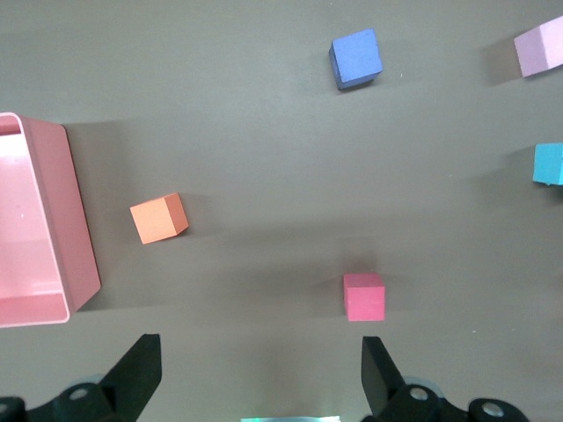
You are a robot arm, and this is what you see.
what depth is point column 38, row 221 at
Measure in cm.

Approximately 60.6 centimetres

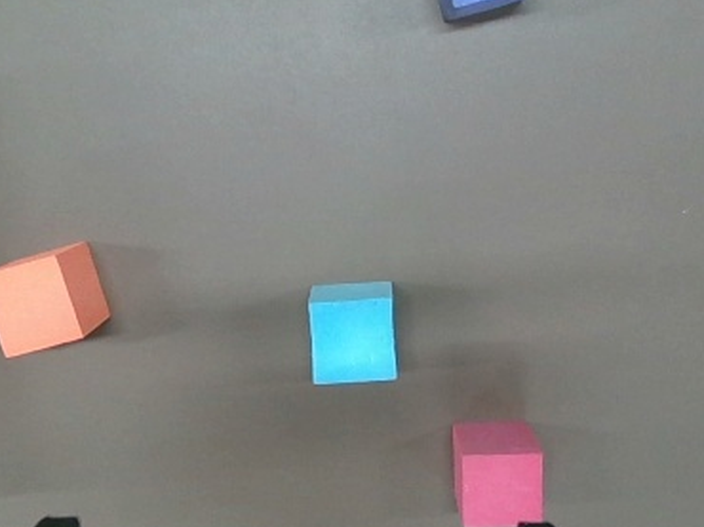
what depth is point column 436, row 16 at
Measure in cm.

Approximately 53.1 centimetres

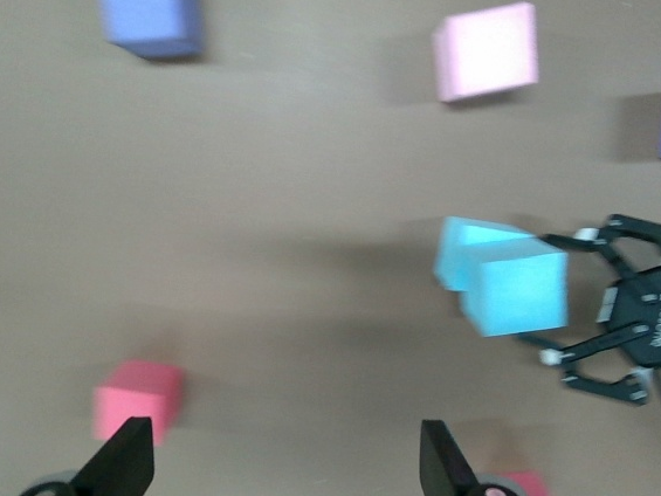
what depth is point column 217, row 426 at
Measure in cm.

Approximately 50.3 centimetres

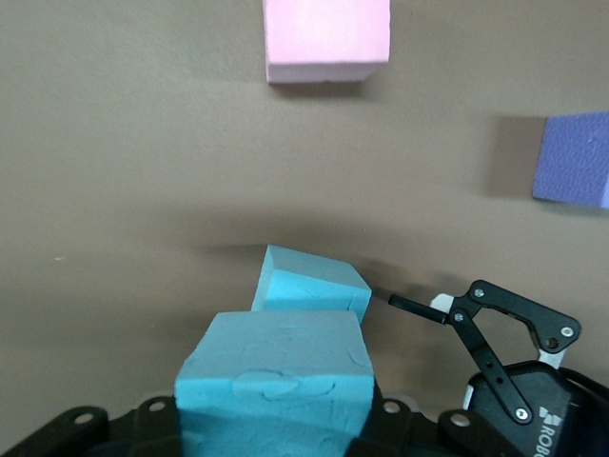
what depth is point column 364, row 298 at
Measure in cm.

Approximately 21.6 centimetres

